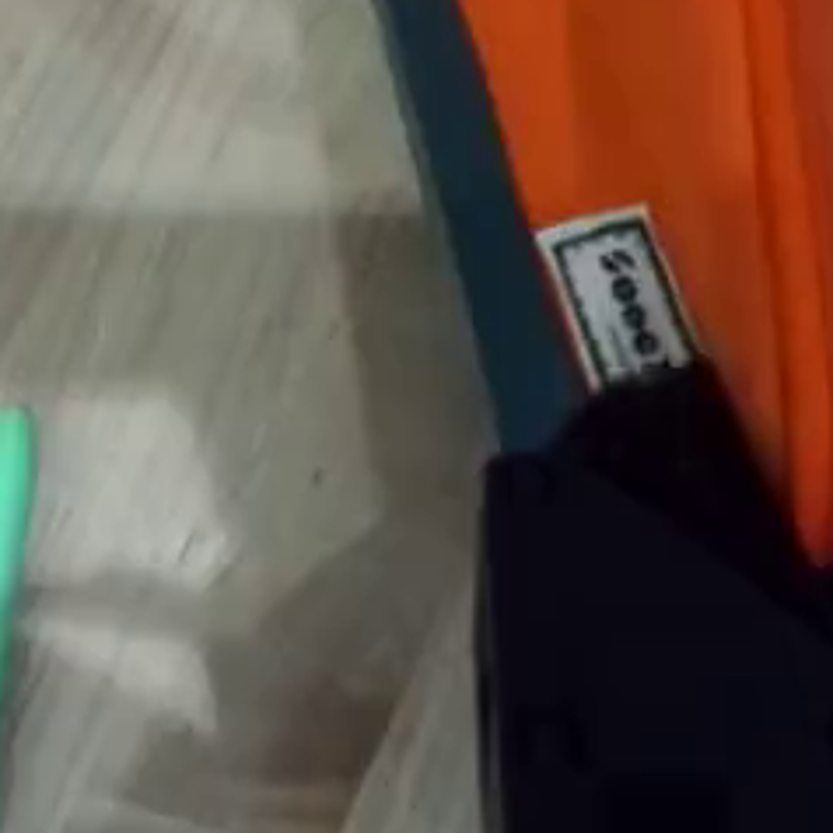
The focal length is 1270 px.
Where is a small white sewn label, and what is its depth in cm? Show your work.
Position in the image: (600, 250)
Edge pixels: (568, 314), (670, 277)
Size in pixels = √((670 - 568)² + (314 - 277)²) = 109 px
Real size ≈ 1.6 cm
Distance from the camera = focal length · real size / size in pixels = 1270 · 1.6 / 109 = 18.6 cm
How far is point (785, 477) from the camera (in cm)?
16.3
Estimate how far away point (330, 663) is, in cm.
23.3
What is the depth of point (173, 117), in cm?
23.4
